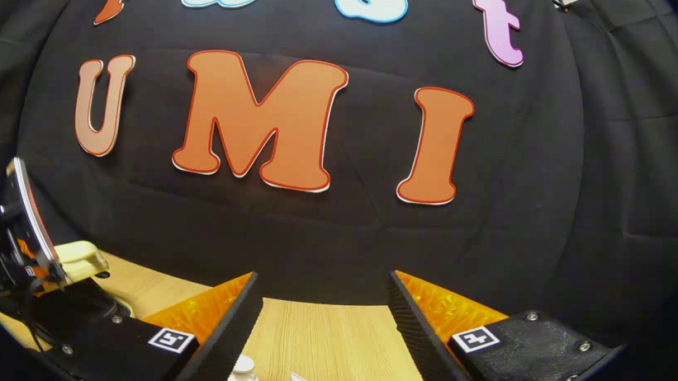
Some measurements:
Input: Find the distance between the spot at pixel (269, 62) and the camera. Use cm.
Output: 49.1
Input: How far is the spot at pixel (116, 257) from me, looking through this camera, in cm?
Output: 59.8
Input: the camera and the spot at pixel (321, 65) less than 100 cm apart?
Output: yes
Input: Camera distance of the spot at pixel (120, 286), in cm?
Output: 47.9
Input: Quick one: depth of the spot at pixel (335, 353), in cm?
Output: 47.1
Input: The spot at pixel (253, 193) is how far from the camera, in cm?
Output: 54.9
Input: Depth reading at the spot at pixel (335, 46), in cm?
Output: 50.3
